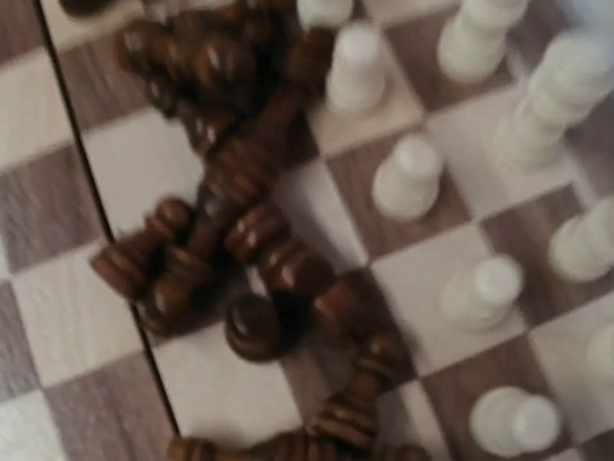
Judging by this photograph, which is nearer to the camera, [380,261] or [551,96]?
[551,96]

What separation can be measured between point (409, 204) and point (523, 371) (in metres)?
0.050

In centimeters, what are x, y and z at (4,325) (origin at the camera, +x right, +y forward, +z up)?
(-7.8, 16.7, -2.5)

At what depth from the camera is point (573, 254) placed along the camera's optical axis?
16.2cm

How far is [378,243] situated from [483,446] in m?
0.056

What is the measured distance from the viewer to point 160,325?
0.155 metres

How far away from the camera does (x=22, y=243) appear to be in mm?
172

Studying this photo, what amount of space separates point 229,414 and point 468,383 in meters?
0.058

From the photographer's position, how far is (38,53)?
187 mm

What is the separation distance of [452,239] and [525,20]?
0.070 metres

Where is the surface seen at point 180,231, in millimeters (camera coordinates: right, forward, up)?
(-30, 163, 0)

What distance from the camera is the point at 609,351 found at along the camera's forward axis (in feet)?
0.511

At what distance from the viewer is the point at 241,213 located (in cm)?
16.0

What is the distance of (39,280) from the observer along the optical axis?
0.169 metres

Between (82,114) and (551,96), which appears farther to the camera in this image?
(82,114)

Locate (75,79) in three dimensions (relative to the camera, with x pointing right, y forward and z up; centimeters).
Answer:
(-6.5, 18.4, 4.3)

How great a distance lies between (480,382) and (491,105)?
7.4cm

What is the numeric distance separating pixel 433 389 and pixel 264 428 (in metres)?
0.042

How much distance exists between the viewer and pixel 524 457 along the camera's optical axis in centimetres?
15.8

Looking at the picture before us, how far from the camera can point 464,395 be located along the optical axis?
16.2cm
